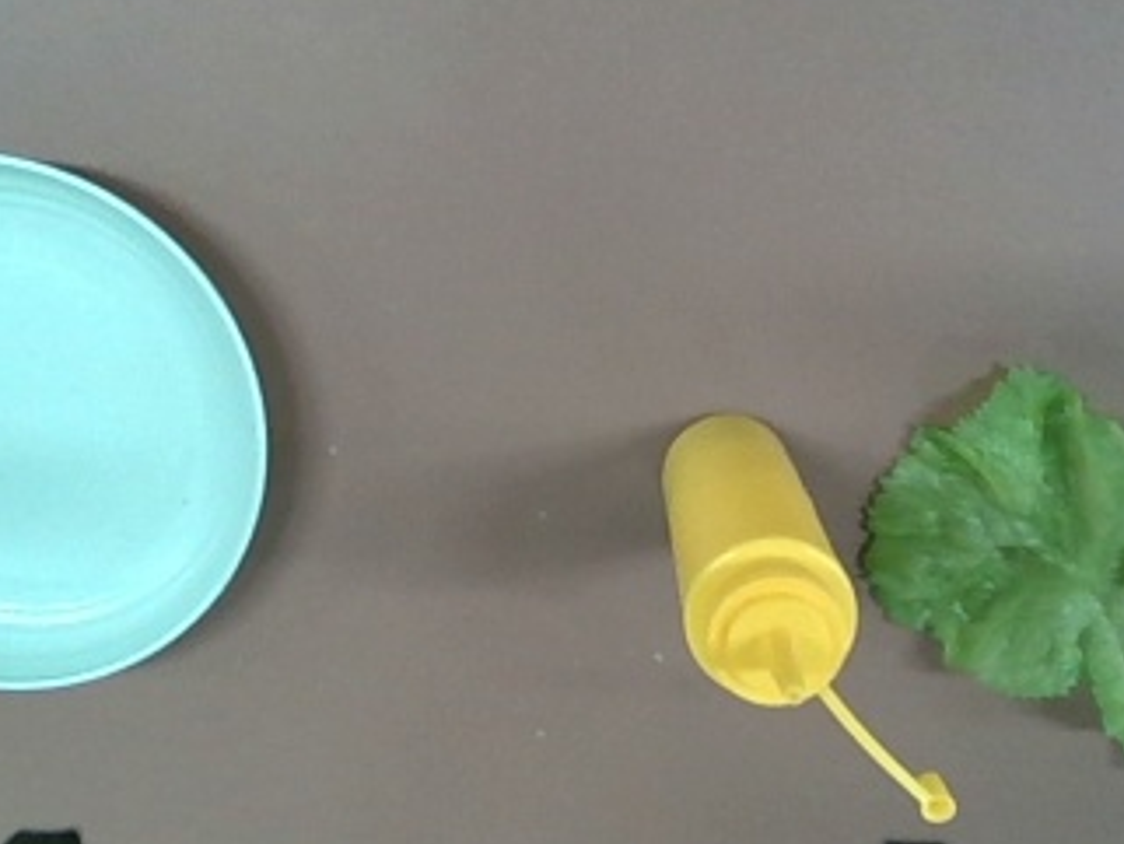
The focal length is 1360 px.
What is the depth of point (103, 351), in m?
0.486
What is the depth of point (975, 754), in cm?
53.4
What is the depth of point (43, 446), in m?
0.496
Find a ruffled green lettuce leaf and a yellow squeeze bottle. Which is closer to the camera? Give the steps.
Ruffled green lettuce leaf: pixel (1045, 558), depth ≈ 50.2 cm
Yellow squeeze bottle: pixel (758, 558), depth ≈ 36.9 cm
Depths: 36.9 < 50.2
Answer: yellow squeeze bottle
